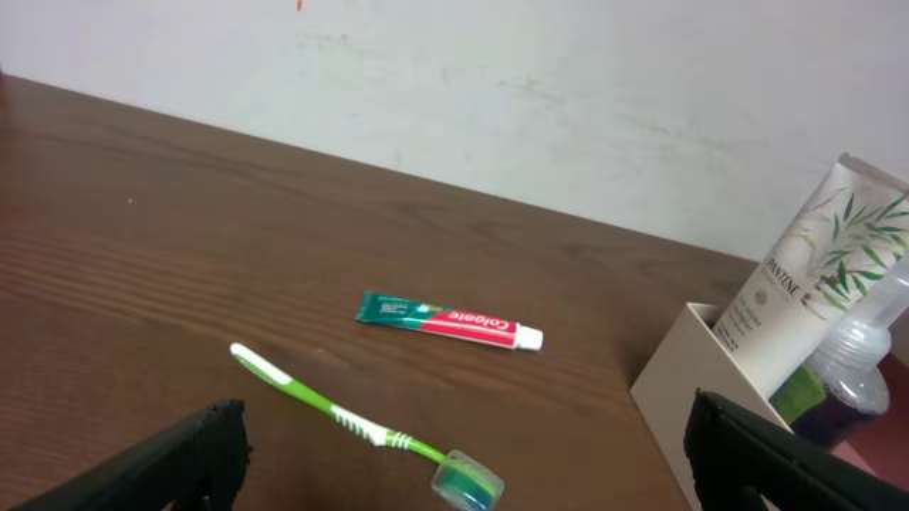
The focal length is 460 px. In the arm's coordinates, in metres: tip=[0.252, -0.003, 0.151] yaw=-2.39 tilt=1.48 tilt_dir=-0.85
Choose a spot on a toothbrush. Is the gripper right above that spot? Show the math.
Toothbrush: pixel (469, 484)
Where the gripper would land: below the picture
Error right in the picture ≈ 0.049 m
Error up in the picture ≈ 0.085 m
Picture right, in the arm's axes = (cos(yaw), sin(yaw)) = (cos(-2.39), sin(-2.39)) = (-0.731, -0.683)
Picture up, in the arm's axes = (-sin(yaw), cos(yaw)) = (0.683, -0.731)
Move = error right × picture right + error up × picture up = 0.049 × (-0.731, -0.683) + 0.085 × (0.683, -0.731) = (0.022, -0.096) m
New position = tip + move = (0.252, -0.003) + (0.022, -0.096) = (0.274, -0.099) m
Length of the move = √(0.022² + (-0.096)²) = 0.098 m
Lined up (within 0.02 m)? 0.098 ≥ 0.02, so no
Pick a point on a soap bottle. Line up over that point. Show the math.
Soap bottle: pixel (831, 398)
Where the gripper would land: below the picture
Error right in the picture ≈ 0.240 m
Error up in the picture ≈ 0.116 m
Picture right, in the arm's axes = (cos(yaw), sin(yaw)) = (cos(-2.39), sin(-2.39)) = (-0.731, -0.683)
Picture up, in the arm's axes = (-sin(yaw), cos(yaw)) = (0.683, -0.731)
Move = error right × picture right + error up × picture up = 0.240 × (-0.731, -0.683) + 0.116 × (0.683, -0.731) = (-0.096, -0.249) m
New position = tip + move = (0.252, -0.003) + (-0.096, -0.249) = (0.156, -0.252) m
Length of the move = √((-0.096)² + (-0.249)²) = 0.267 m
Lined up to begin with (within 0.02 m)? 0.267 ≥ 0.02, so no
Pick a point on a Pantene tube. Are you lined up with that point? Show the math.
Pantene tube: pixel (841, 246)
Where the gripper would land: below the picture
Error right in the picture ≈ 0.203 m
Error up in the picture ≈ 0.141 m
Picture right, in the arm's axes = (cos(yaw), sin(yaw)) = (cos(-2.39), sin(-2.39)) = (-0.731, -0.683)
Picture up, in the arm's axes = (-sin(yaw), cos(yaw)) = (0.683, -0.731)
Move = error right × picture right + error up × picture up = 0.203 × (-0.731, -0.683) + 0.141 × (0.683, -0.731) = (-0.052, -0.242) m
New position = tip + move = (0.252, -0.003) + (-0.052, -0.242) = (0.200, -0.245) m
Length of the move = √((-0.052)² + (-0.242)²) = 0.248 m
Lined up (within 0.02 m)? 0.248 ≥ 0.02, so no
